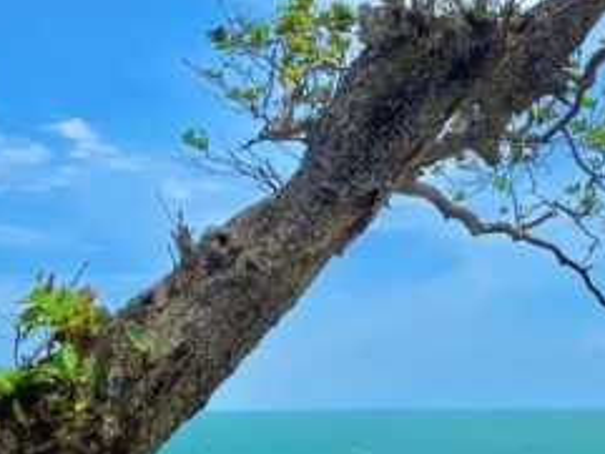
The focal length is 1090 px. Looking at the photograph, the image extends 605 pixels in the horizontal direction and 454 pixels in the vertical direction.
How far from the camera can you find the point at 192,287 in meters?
3.80

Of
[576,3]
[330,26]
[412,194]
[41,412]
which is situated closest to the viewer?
[41,412]

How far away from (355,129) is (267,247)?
608 millimetres

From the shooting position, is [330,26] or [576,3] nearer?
[576,3]

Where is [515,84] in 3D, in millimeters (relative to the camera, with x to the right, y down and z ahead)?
(946, -636, 4753)

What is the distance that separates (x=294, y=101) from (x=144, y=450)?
4.02 metres

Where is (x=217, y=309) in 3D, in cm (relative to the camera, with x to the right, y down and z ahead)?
(-28, 27, 374)

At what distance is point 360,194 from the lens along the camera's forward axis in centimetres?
410

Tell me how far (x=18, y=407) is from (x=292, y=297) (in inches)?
42.3

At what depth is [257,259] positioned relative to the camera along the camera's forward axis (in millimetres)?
3847

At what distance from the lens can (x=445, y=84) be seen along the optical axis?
14.2 ft

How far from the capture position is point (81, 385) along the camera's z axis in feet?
11.2

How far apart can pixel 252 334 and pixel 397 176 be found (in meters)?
0.88

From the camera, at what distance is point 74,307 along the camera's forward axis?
11.7ft

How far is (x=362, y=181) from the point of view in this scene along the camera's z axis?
161 inches

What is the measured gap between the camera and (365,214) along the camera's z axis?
4.18 meters

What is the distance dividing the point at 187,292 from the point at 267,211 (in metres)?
0.43

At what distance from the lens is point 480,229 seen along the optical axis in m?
6.92

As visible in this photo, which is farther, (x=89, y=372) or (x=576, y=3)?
(x=576, y=3)

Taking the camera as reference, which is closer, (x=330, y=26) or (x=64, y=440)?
(x=64, y=440)

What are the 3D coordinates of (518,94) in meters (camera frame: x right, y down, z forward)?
(0.97, -0.60, 4.80)

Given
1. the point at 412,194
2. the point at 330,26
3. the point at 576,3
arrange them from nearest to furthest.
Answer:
the point at 576,3 → the point at 412,194 → the point at 330,26

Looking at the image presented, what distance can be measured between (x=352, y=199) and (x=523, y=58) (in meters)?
1.17
